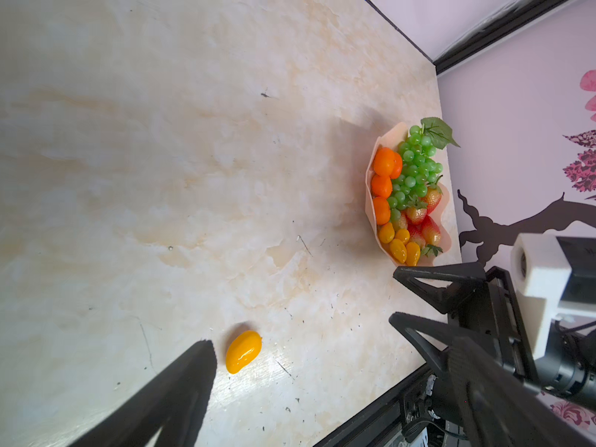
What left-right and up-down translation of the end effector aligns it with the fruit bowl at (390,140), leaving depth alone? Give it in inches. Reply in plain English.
Needs 4 inches right and 0 inches up to point at the fruit bowl.
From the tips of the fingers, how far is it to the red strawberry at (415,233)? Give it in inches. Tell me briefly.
The fingertips are 15 inches from the red strawberry at (415,233).
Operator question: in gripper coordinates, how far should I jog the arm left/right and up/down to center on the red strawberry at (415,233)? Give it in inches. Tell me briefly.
You'd move 6 inches right and 5 inches down.
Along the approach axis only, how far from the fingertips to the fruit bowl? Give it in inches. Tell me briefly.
Close to 14 inches.
